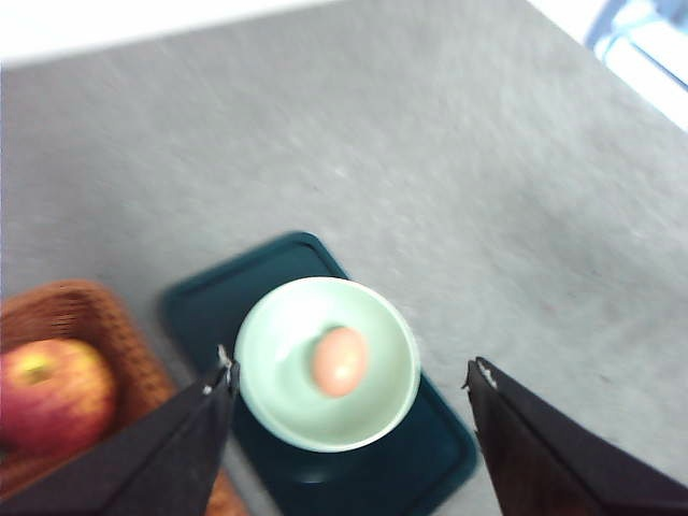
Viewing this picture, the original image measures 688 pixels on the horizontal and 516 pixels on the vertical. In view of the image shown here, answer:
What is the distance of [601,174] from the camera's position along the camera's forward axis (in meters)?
0.666

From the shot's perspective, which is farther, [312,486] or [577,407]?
[577,407]

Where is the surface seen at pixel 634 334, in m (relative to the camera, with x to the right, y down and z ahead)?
(0.297, 0.083, 0.528)

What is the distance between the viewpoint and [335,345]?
412 mm

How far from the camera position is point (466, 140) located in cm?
64.0

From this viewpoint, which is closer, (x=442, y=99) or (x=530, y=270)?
(x=530, y=270)

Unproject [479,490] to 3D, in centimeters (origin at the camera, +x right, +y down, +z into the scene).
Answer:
(10.0, 19.1, 40.3)

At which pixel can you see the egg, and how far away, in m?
(341, 360), 0.403 m

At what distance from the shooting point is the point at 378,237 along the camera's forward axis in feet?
1.709

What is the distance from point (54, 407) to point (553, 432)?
0.993 ft

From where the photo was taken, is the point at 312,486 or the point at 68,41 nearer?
the point at 312,486

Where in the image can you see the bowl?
(281, 371)

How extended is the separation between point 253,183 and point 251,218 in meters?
0.047

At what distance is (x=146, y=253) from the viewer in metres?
0.448

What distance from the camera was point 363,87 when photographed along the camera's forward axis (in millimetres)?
650

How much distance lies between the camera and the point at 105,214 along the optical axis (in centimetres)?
46.0

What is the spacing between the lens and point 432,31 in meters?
0.763

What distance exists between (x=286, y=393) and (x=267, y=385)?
22mm

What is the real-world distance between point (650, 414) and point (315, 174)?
16.54 inches
